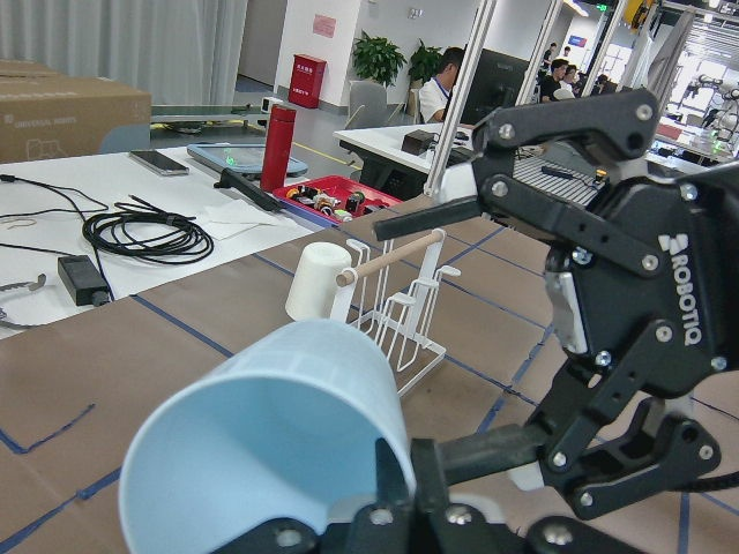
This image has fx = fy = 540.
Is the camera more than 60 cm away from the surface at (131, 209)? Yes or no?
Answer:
yes
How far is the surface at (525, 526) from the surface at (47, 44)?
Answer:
It comes to 385.6 cm.
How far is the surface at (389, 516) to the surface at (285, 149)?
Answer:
Just about 134.3 cm.
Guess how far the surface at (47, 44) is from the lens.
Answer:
Roughly 326.5 cm.
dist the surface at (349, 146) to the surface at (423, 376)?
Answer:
Straight line: 166.9 cm.
